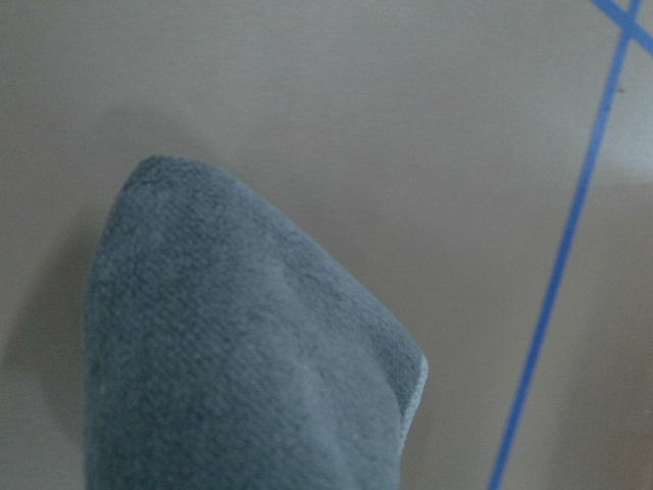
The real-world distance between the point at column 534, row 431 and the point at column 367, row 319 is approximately 196 millimeters.
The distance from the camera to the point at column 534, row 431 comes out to 293 millimeters.
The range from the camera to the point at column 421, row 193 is 232 millimeters.
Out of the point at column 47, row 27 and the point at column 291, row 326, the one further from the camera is the point at column 47, row 27.
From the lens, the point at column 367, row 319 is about 162 millimeters away.
